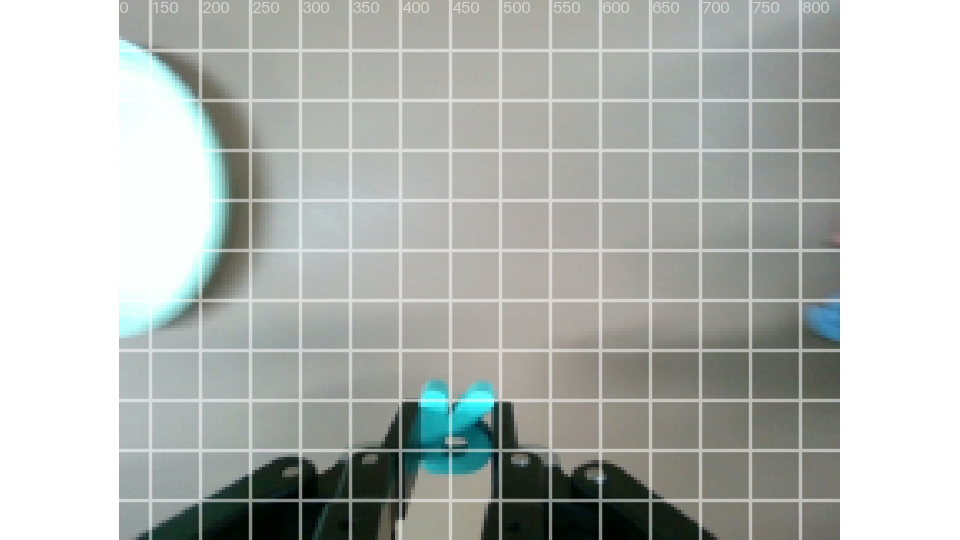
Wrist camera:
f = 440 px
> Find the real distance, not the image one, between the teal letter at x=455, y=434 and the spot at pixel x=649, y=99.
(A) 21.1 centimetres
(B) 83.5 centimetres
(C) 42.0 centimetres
A
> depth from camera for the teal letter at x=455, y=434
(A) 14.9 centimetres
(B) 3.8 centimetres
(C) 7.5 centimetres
A
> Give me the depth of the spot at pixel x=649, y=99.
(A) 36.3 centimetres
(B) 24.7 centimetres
B
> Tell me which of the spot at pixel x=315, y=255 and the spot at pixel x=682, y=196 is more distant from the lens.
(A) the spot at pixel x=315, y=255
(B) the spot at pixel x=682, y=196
A
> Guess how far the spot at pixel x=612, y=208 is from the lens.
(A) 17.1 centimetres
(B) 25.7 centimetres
B
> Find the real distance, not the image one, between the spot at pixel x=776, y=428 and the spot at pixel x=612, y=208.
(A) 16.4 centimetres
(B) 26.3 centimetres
A
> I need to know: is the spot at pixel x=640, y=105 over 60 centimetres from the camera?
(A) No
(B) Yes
A
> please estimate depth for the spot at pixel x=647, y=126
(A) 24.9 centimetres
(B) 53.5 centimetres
A
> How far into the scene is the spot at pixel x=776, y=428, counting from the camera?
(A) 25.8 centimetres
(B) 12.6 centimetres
A
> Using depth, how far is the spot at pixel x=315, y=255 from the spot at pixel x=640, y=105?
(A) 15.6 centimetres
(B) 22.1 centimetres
B
